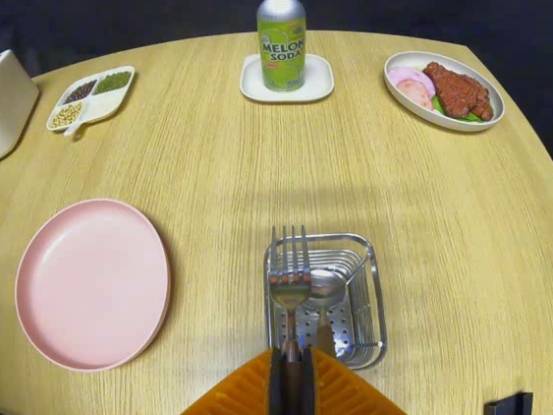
Relative to the camera, the spot at <320, 187> sits at a depth of 353 mm.
From where the picture was taken, the spot at <128, 133> is about 430 mm away.
Measured from the camera, the spot at <389, 4> is 547 mm away.
